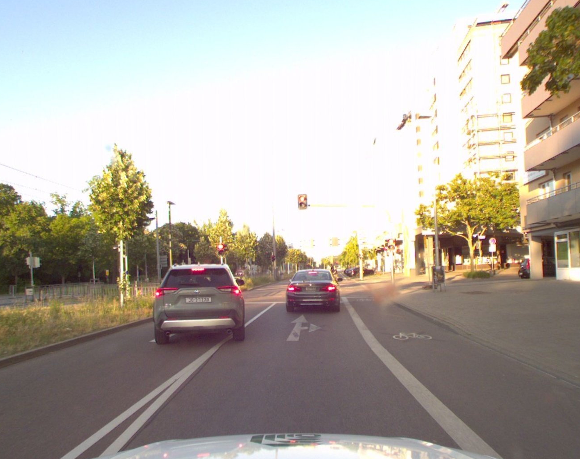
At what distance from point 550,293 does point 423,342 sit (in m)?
9.80

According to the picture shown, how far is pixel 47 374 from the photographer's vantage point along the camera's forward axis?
612 cm

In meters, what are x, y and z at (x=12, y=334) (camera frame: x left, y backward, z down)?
(5.64, -8.45, 2.09)

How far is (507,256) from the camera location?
181 ft

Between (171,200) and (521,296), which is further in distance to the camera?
(171,200)

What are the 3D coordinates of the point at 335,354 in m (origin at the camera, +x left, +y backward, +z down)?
(-0.78, -7.37, 2.16)

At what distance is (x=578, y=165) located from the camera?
21264mm

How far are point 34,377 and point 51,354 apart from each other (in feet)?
6.15

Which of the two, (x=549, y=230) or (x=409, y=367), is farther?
(x=549, y=230)

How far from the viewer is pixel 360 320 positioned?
1185cm

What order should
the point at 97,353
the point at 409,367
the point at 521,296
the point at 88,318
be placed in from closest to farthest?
the point at 409,367 < the point at 97,353 < the point at 88,318 < the point at 521,296

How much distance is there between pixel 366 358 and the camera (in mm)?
6957

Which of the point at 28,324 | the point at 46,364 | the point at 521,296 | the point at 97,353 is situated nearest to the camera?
the point at 46,364

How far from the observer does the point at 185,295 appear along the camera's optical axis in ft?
26.5

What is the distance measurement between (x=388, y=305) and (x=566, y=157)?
39.2ft

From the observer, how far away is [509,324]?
9458 millimetres

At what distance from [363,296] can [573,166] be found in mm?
11853

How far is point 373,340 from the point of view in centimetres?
864

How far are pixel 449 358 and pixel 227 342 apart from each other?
4.15 m

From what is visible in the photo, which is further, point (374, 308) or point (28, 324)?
point (374, 308)

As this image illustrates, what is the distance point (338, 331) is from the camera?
32.2 ft

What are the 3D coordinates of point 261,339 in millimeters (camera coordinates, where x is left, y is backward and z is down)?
(618, -8923, 2299)

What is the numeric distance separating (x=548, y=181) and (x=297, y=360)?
22.9 meters
